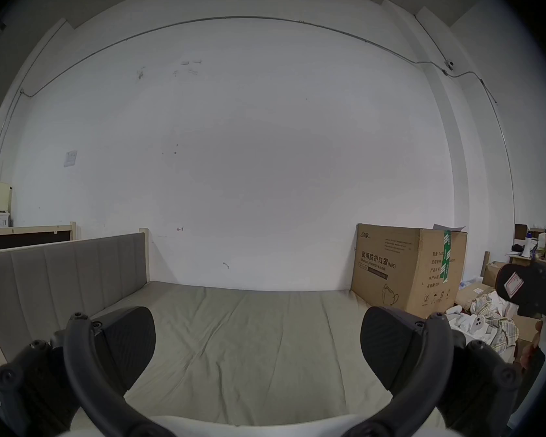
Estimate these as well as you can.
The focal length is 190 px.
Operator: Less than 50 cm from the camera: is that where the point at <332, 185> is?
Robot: No
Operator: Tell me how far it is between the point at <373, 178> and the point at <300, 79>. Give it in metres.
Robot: 0.993 m
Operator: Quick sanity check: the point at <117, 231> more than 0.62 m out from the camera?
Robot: Yes
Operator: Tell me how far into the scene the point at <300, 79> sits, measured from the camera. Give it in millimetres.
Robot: 1258 mm
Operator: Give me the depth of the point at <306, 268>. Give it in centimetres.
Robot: 125.2 cm
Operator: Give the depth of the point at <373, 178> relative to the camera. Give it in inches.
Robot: 51.6 in
